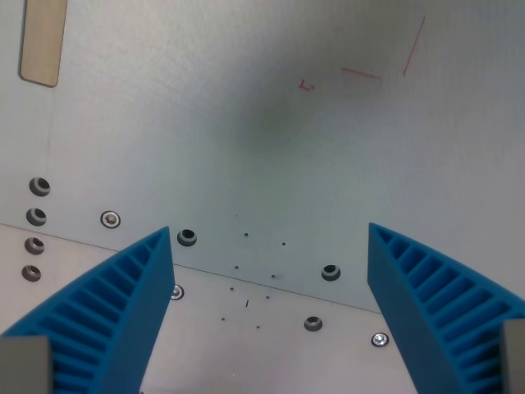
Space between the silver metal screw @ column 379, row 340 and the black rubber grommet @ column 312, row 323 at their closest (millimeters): 52
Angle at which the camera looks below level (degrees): 69
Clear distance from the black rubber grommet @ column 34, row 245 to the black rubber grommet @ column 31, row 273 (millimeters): 14
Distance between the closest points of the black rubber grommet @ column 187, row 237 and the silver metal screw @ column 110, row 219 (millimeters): 52
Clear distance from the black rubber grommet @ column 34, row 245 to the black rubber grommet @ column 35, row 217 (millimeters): 13
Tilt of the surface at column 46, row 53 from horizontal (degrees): 2
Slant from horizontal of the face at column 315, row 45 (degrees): 0
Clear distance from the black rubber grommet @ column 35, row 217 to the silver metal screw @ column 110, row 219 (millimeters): 49
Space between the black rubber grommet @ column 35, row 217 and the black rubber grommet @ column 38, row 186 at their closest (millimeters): 13
